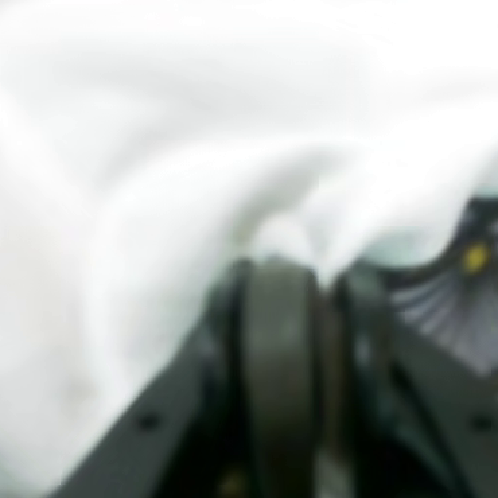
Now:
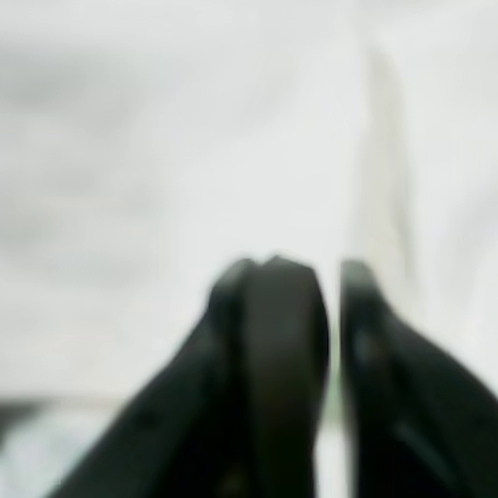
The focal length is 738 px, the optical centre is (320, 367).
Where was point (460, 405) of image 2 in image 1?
on the gripper
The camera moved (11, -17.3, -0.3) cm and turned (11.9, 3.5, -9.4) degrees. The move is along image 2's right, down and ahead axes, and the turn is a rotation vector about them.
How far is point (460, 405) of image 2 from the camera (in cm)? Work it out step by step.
In image 1: it moves with the camera, so can't triangulate
Depth by eye ~ 8.6 cm
